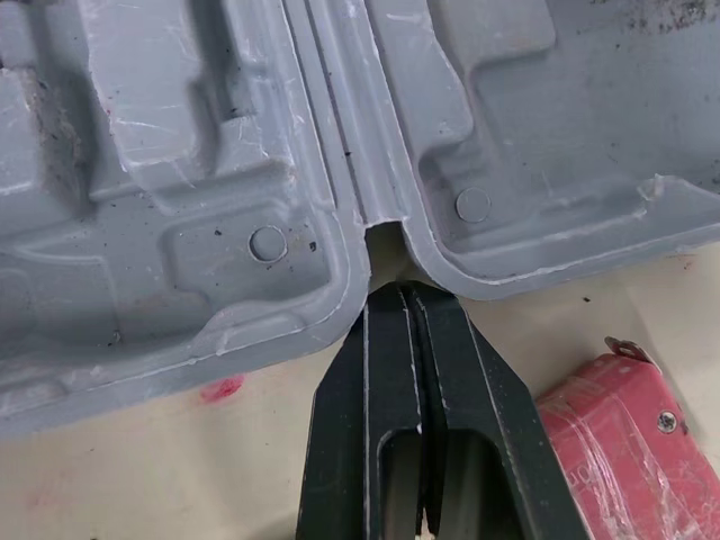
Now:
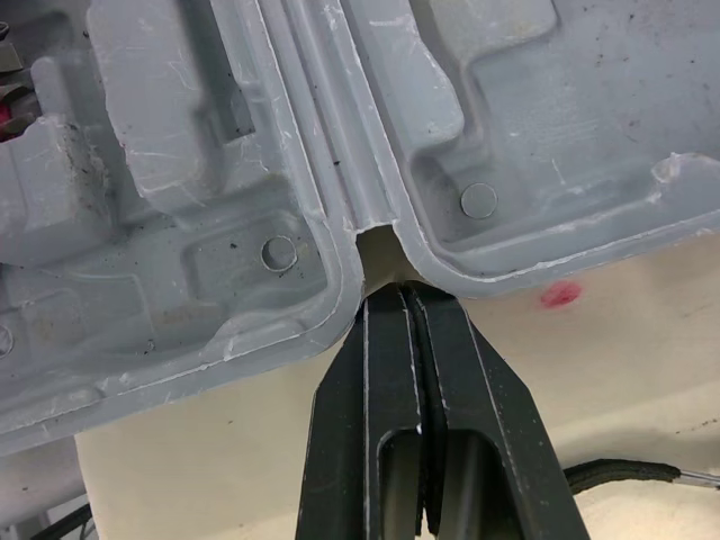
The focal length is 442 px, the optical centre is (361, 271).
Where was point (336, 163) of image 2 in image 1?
moved
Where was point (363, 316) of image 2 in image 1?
on the gripper
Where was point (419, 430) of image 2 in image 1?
on the gripper
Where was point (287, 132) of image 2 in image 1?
moved
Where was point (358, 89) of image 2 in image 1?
moved
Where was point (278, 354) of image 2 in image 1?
moved
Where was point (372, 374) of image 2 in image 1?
on the gripper
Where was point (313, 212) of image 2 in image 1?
moved
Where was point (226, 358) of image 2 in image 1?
moved
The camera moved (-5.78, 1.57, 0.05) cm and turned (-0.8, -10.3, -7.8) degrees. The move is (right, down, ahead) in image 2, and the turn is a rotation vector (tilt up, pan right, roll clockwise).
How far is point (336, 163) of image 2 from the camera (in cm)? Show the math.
Same point in image 1: it moved, so can't triangulate
Depth ≈ 8.5 cm
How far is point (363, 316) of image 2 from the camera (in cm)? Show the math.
Same point in image 1: it moves with the camera, so can't triangulate
Depth ≈ 7.6 cm
